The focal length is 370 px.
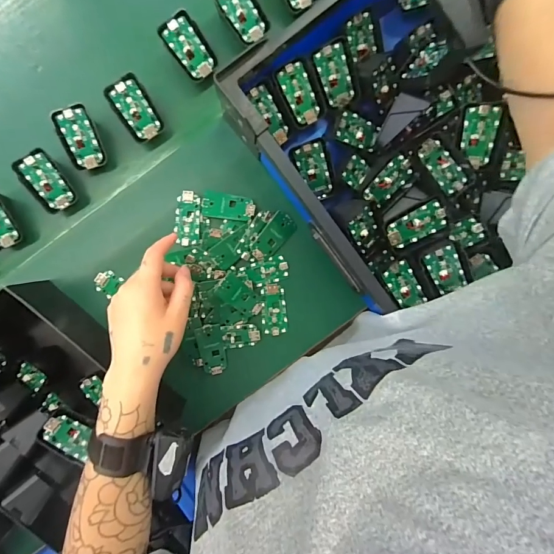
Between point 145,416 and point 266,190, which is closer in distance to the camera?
point 145,416

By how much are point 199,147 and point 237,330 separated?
0.234 m

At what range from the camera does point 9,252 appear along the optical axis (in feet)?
1.436

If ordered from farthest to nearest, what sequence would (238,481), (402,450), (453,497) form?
(238,481) > (402,450) > (453,497)

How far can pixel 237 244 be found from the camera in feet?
1.448

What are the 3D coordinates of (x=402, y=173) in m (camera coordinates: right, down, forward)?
(0.137, -0.115, 0.414)

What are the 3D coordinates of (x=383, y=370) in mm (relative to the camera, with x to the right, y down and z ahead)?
(81, 71, 283)

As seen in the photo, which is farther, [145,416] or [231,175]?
[231,175]

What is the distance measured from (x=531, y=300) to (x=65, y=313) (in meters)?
0.448

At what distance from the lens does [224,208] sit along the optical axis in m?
0.444

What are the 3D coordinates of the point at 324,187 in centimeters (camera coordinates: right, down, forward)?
(5.5, -10.5, 43.3)

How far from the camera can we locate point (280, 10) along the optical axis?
436 millimetres

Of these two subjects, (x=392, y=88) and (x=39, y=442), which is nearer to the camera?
(x=39, y=442)

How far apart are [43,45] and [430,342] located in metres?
0.563

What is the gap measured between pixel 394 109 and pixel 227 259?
0.818ft

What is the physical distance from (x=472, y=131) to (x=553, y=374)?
0.288 m

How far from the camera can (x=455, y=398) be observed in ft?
0.751

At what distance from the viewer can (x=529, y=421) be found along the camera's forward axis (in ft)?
0.663

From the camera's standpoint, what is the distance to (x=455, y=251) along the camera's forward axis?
394 millimetres

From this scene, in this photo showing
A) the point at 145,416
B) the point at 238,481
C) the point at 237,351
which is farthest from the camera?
the point at 237,351

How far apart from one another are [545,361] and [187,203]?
1.211 feet

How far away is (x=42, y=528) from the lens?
1.240ft

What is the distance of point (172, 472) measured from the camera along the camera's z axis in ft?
1.103
